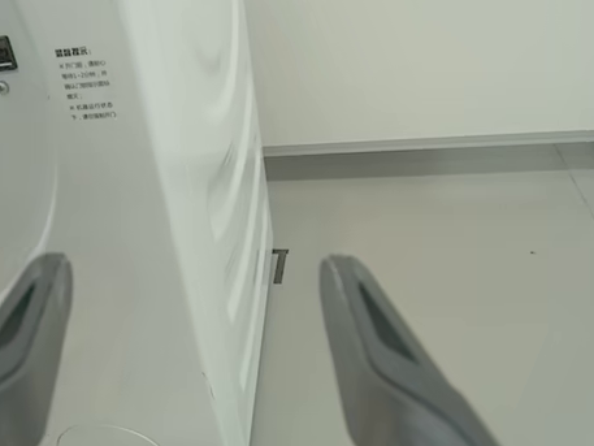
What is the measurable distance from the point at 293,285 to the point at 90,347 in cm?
41.0

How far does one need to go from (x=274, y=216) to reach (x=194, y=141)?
54.8cm

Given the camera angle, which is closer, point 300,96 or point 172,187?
point 172,187

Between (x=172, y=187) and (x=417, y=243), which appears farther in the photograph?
(x=417, y=243)

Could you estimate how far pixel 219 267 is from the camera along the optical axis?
1.613ft

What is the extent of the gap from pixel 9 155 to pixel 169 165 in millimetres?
104

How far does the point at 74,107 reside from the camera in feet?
1.140

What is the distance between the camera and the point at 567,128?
38.54 inches

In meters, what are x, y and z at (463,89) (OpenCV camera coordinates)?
(0.224, -0.185, 0.954)

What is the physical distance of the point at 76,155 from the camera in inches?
14.32

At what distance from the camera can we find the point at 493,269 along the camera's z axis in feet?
2.712

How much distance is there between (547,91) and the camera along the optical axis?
3.138 ft

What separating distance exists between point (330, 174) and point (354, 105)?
14.4 cm

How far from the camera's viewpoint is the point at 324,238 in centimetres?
91.2

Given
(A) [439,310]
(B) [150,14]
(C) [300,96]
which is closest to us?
(B) [150,14]

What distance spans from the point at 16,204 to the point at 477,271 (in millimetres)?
593

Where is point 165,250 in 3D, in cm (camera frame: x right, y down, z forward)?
(-8.4, 1.7, 39.9)

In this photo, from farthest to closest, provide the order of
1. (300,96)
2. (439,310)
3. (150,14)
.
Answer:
(300,96) → (439,310) → (150,14)

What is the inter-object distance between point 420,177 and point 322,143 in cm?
16.4

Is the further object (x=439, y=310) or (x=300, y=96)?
(x=300, y=96)

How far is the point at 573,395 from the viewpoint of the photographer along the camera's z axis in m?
0.649

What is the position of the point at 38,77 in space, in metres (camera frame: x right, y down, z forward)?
(-0.148, -0.085, 0.350)

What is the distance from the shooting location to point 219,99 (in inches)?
19.96
